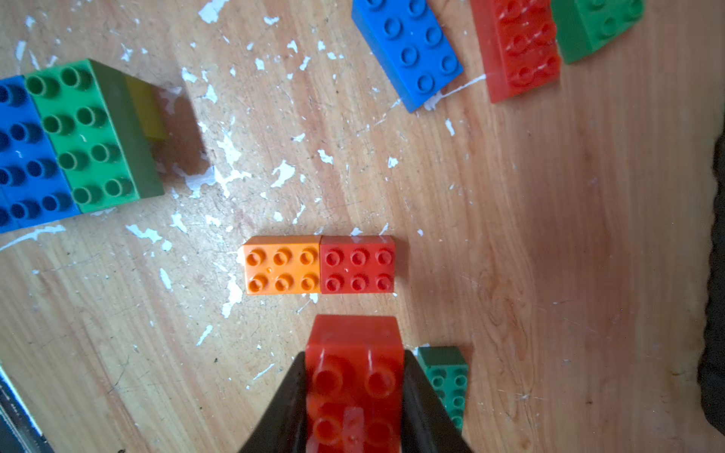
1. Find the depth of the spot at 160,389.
19.5 cm.
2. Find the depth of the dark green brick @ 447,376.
18.3 cm.
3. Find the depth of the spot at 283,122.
16.6 cm.
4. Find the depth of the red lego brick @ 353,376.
7.6 cm.
